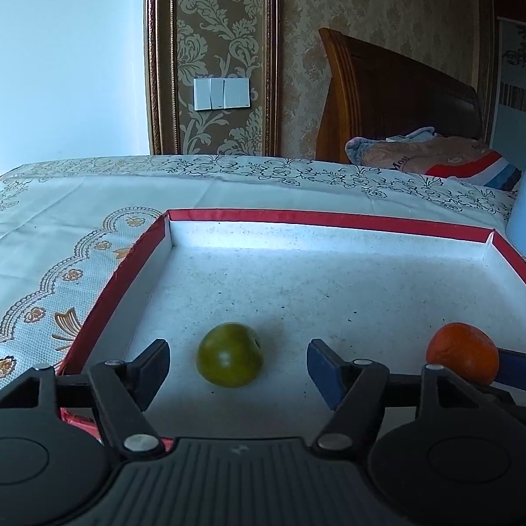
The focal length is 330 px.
If the green fruit near <229, 354> were nudged slightly rightward in the image, would it get farther sideways from the orange near <462, 351>? No
Suppose something hits the green fruit near <229, 354> on the side next to the orange near <462, 351>. Does the green fruit near <229, 354> move left or right in the image? Left
